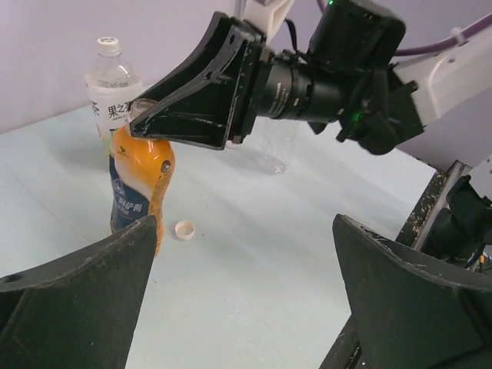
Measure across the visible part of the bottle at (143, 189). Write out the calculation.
Real span ≈ 5.2 cm
Endpoints: (111, 184), (164, 193)
Span in pixels = √((164 - 111)² + (193 - 184)²) = 54 px
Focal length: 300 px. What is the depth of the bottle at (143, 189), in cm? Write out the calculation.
Distance = focal length × real span / span in pixels = 300 × 5.2 / 54 = 28.9 cm
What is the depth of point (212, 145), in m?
0.267
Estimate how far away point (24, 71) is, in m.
0.574
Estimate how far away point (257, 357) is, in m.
0.374
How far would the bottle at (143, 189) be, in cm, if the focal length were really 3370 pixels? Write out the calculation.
Distance = focal length × real span / span in pixels = 3370 × 5.2 / 54 = 324.5 cm
